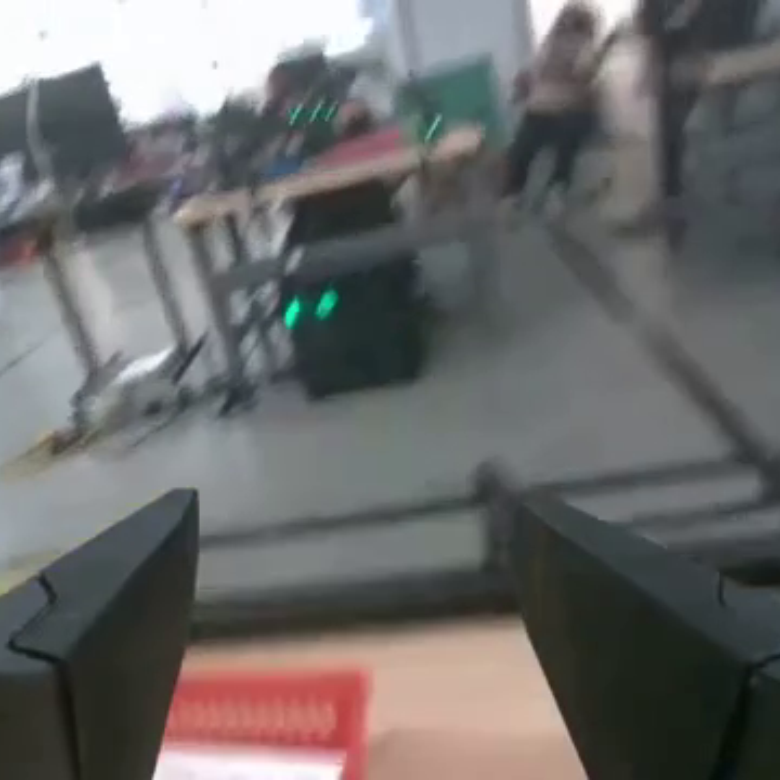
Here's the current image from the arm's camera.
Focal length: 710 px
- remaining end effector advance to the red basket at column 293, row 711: 11.9 cm
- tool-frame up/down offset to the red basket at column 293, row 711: down by 15.8 cm
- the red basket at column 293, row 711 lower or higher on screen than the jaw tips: lower
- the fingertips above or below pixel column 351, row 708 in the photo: above
